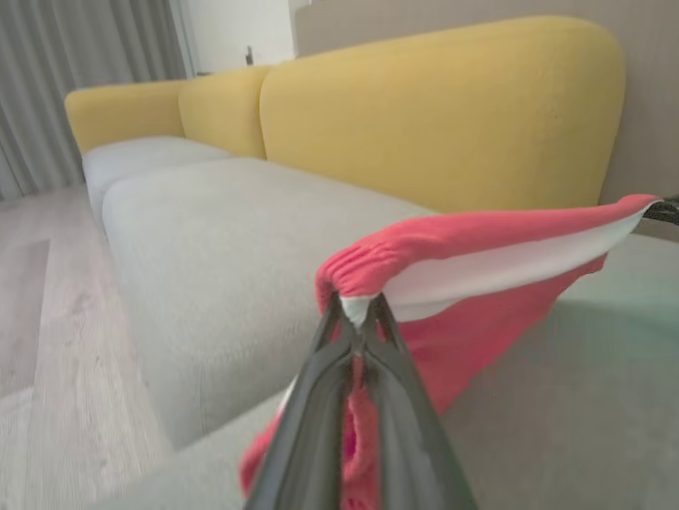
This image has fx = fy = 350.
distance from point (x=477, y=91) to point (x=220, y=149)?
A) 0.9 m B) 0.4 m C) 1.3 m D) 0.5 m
C) 1.3 m

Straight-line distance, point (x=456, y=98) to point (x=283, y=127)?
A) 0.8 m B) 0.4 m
A) 0.8 m

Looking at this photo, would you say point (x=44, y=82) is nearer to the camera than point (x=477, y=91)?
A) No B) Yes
A) No

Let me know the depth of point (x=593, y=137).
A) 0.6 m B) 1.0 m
A) 0.6 m

